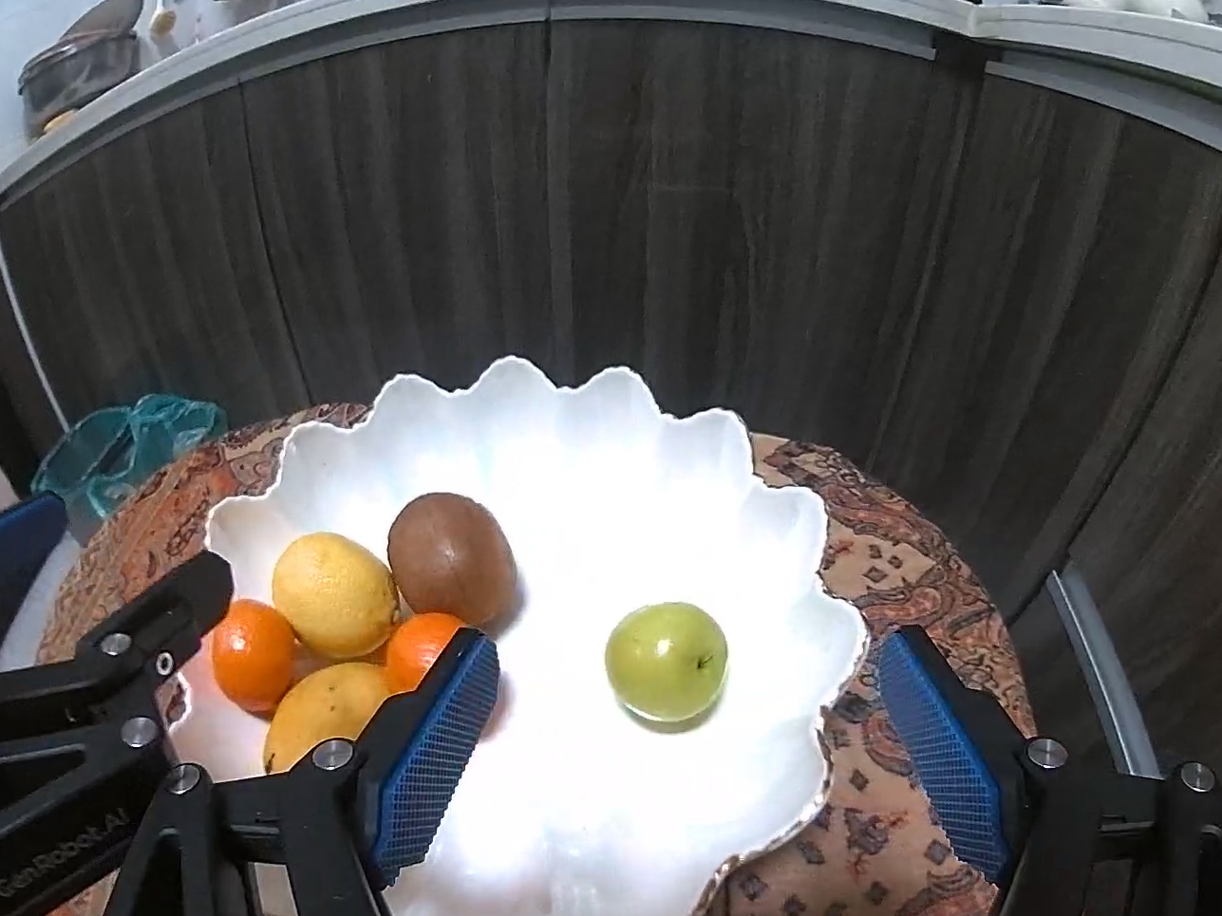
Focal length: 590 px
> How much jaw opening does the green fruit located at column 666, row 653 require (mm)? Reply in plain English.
The green fruit located at column 666, row 653 is roughly 45 mm across.
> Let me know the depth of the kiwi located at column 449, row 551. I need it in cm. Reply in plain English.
From where the picture was taken, the kiwi located at column 449, row 551 is about 23.1 cm away.
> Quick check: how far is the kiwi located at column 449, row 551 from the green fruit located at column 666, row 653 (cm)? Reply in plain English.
The actual distance between the kiwi located at column 449, row 551 and the green fruit located at column 666, row 653 is close to 10.1 cm.
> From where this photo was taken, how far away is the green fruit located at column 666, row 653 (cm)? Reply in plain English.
From the lens, the green fruit located at column 666, row 653 is about 20.5 cm away.
